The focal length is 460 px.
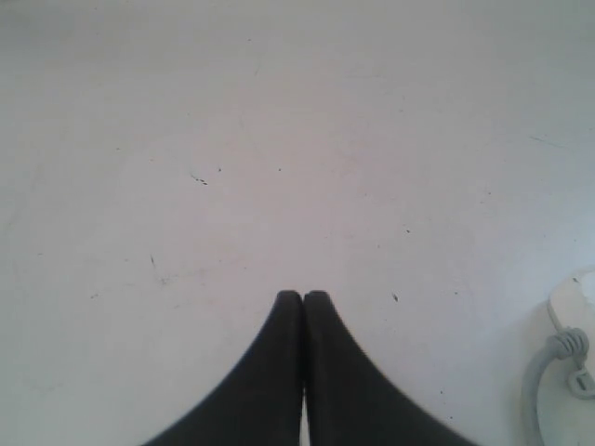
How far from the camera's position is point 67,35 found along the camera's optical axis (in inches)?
16.46

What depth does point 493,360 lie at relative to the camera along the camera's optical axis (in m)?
0.244

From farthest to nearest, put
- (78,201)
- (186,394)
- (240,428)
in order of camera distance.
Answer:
1. (78,201)
2. (186,394)
3. (240,428)

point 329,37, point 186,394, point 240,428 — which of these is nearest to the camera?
point 240,428

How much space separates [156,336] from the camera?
0.246 metres

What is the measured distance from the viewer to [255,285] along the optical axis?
0.266 metres

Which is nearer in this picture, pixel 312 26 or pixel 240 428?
pixel 240 428

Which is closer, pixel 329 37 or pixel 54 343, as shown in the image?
pixel 54 343

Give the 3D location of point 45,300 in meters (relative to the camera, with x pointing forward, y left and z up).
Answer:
(0.256, 0.139, -0.054)

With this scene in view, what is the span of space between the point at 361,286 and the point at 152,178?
158 mm

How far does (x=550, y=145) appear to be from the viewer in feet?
1.155

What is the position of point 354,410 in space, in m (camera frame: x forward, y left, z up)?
(0.070, -0.009, -0.031)

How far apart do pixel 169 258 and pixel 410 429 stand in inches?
9.00

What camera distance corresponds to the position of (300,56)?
1.371ft

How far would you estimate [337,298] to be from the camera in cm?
26.3

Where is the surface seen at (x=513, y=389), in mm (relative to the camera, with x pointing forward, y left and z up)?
(235, -111, -95)

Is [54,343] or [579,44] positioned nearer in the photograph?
[54,343]

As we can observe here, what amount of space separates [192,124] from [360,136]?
5.05 inches

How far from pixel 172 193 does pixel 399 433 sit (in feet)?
0.864

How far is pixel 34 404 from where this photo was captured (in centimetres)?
22.2

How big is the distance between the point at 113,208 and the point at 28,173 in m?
0.069

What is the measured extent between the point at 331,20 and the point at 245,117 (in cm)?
17.5

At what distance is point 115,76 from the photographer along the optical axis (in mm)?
383
